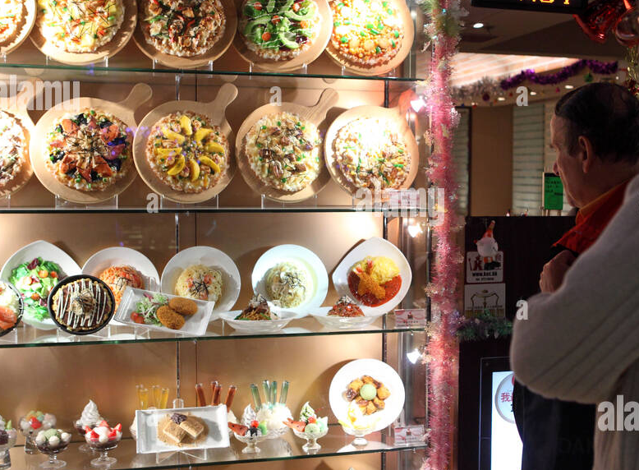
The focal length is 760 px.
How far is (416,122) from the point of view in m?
2.80

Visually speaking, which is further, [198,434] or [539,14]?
[539,14]

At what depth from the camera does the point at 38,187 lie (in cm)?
275

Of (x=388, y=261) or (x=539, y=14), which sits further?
(x=539, y=14)

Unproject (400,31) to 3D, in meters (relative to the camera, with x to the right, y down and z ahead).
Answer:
(0.30, -0.75, 2.80)

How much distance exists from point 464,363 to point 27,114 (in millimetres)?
1769

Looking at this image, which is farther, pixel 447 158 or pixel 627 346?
pixel 447 158

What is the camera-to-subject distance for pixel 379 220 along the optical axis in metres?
3.02

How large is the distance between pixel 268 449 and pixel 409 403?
1.80 ft

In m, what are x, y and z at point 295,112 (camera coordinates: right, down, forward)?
(-0.09, -0.45, 2.86)

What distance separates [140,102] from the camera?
9.15ft

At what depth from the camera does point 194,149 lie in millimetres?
2736

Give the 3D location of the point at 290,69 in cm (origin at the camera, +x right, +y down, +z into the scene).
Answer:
(-10, -60, 280)

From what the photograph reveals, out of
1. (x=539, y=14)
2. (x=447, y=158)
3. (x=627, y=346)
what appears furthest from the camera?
(x=539, y=14)

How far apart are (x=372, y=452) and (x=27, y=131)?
5.44ft

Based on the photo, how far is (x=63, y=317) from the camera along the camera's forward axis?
8.56 ft

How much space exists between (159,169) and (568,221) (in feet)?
5.24

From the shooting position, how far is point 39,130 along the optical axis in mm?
2649

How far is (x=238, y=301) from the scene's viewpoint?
9.63 ft

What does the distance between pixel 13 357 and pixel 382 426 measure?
1.34 meters

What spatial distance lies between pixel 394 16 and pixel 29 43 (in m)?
1.28

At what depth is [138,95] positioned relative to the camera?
9.11 feet

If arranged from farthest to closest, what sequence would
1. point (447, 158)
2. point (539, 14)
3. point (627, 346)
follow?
point (539, 14) → point (447, 158) → point (627, 346)
